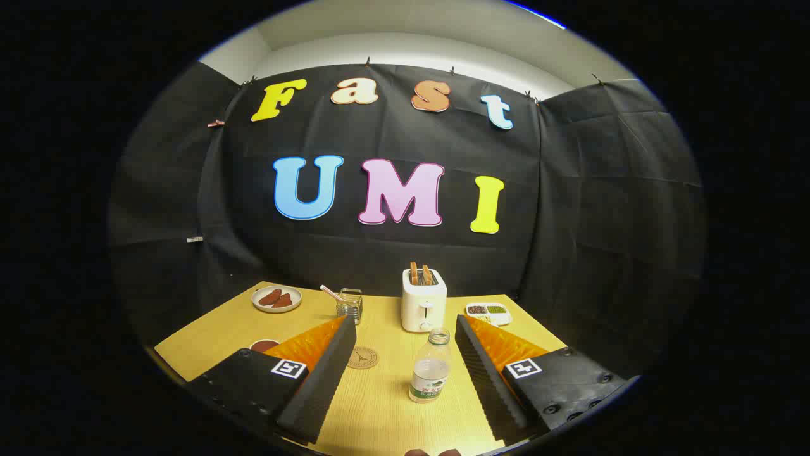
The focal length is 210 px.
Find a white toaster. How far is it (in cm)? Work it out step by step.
Pixel: (423, 296)
Edges: (401, 300), (445, 300)
Span in pixels = 445 - 401 = 44 px
True span ≈ 12.4 cm
Depth = focal length · true span / span in pixels = 210 · 12.4 / 44 = 59.2 cm
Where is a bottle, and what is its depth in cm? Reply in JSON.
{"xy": [431, 366], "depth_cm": 25.1}
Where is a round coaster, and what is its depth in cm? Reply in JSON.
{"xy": [364, 358], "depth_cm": 41.7}
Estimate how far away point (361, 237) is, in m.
0.83
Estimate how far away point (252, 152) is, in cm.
71.4
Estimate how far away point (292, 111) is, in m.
0.72
